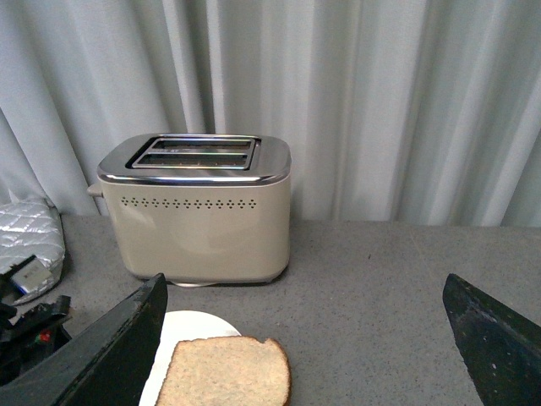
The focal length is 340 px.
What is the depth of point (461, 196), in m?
0.64
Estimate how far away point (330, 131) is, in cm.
60.1
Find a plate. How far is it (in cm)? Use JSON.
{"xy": [187, 325], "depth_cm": 42.7}
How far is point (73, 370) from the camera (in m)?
0.06
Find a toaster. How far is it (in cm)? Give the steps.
Pixel: (198, 203)
Opposite edges: (108, 209), (289, 209)
Apparent span = 289 - 108 = 181 px
True span ~ 23.6 cm
Distance from the camera = focal length * true span / apparent span = 340 * 23.6 / 181 = 44.3 cm
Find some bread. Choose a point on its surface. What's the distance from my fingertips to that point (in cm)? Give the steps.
Where the fingertips would meet: at (297, 282), depth ~ 10.0 cm
Bread: at (221, 371), depth ~ 35.5 cm
Forward = object depth - fingertip depth = 35.5 - 10.0 = 25.5 cm
Right of the fingertips ~ -6.1 cm
Down from the fingertips ~ 15.2 cm
Total distance = sqrt(forward**2 + right**2 + down**2) = sqrt(25.5**2 + (-6.1)**2 + 15.2**2) = 30.3 cm
